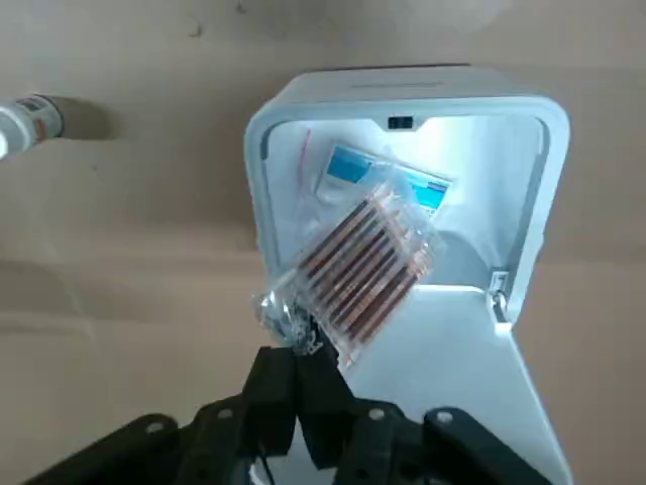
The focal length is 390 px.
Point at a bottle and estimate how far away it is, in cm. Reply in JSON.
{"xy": [30, 120], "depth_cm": 27.4}
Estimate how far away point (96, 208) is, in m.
0.351
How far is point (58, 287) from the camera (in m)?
0.409
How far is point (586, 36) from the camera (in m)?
0.247
